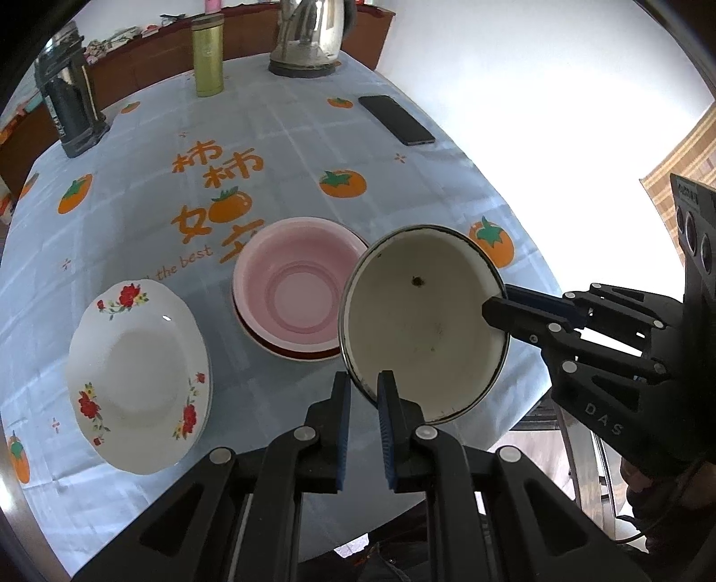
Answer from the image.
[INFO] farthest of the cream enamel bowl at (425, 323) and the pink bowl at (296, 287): the pink bowl
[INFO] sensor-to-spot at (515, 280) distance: 34.9 centimetres
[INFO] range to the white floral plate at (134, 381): 19.2 centimetres
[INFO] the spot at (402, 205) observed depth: 34.4 centimetres
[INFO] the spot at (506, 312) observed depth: 13.9 centimetres
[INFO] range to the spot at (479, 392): 14.2 centimetres
